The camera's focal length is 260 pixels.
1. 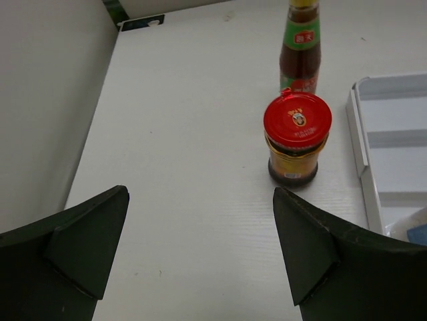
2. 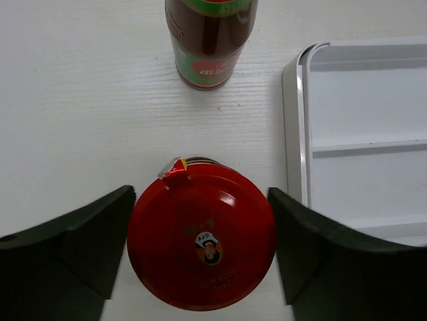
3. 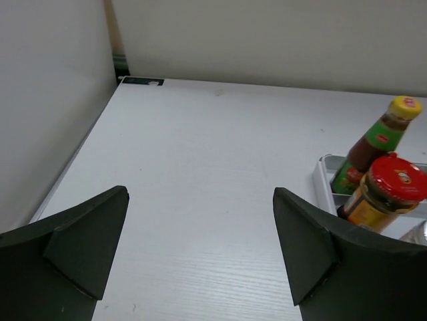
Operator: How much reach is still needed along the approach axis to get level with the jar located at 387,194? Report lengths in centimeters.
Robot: 8.1
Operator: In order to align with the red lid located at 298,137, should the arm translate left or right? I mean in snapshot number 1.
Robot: right
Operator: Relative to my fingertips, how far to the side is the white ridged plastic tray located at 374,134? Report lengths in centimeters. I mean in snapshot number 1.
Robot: right by 22.8
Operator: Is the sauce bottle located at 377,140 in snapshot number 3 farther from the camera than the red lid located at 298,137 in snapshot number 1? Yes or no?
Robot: Yes.
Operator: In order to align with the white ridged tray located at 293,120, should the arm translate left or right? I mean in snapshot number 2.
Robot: right
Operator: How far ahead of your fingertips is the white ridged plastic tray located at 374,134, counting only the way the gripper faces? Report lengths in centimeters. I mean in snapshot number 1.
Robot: 17.3
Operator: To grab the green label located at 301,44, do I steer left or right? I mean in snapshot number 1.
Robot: right
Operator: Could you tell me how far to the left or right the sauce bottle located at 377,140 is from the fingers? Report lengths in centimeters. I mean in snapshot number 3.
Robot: right by 23.0
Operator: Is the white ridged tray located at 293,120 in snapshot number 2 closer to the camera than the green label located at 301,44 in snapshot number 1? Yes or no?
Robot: Yes.
